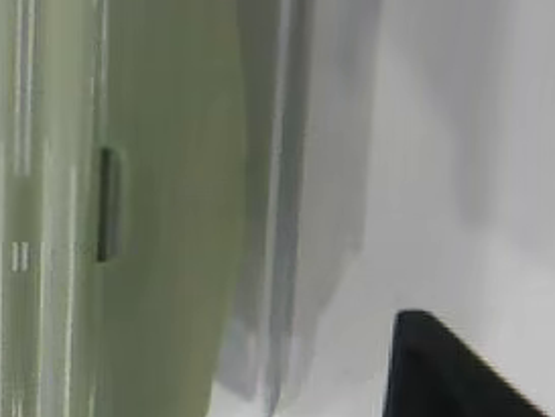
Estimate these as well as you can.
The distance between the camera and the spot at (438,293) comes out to 16.9 cm.
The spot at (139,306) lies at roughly 15.9 cm from the camera.
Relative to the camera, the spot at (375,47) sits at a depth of 17.7 cm.
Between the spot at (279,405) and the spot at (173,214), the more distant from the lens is the spot at (279,405).
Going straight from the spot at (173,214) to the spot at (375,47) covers 4.8 cm.
